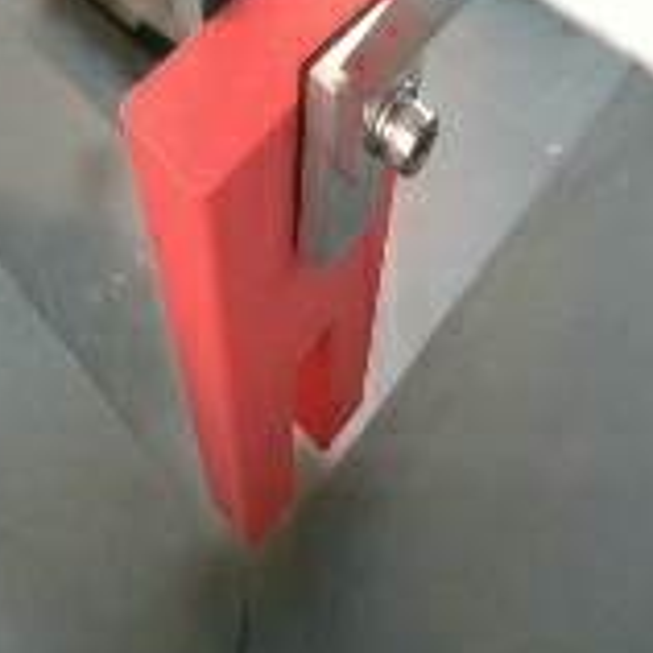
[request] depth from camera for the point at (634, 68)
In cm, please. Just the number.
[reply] 38.8
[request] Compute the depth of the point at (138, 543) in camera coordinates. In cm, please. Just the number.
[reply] 23.1
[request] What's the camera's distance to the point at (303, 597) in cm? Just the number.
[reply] 22.8
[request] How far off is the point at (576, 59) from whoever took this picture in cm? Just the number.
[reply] 40.0
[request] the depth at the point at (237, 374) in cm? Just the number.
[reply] 16.3
